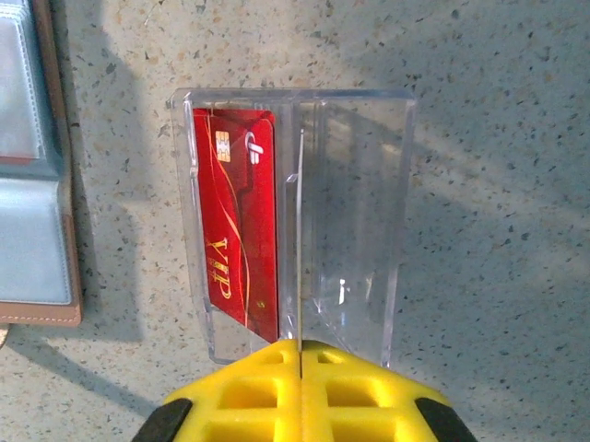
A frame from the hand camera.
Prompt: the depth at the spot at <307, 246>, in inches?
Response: The camera is 7.0 in from the spot at <307, 246>.

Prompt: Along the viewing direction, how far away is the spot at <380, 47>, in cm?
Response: Its depth is about 14.9 cm.

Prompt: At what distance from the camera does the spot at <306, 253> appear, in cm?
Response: Maybe 17.9 cm.

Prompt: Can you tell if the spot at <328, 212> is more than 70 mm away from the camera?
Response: yep

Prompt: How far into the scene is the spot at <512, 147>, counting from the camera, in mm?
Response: I'd estimate 165 mm.

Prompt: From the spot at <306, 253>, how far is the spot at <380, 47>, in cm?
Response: Just about 9.8 cm.

